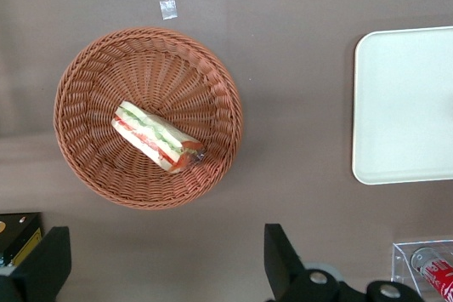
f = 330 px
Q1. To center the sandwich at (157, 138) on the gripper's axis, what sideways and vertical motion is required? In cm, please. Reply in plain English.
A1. The in-plane displacement from the gripper axis to the sandwich at (157, 138) amounts to 3.2 centimetres to the left and 4.1 centimetres down.

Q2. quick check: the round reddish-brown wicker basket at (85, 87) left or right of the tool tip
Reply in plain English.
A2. To grasp the round reddish-brown wicker basket at (85, 87), the jaws have to slide left.

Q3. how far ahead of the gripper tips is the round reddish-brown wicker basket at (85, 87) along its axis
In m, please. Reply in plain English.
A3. The approach depth from the fingertips to the round reddish-brown wicker basket at (85, 87) is about 0.384 metres.

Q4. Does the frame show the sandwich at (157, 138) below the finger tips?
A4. No.

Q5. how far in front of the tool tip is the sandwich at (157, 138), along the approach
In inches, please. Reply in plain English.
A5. Projected onto the approach axis, the distance from the fingertips to the sandwich at (157, 138) comes to 12.1 inches.

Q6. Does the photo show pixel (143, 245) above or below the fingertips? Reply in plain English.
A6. In the photo, pixel (143, 245) is below the fingertips.

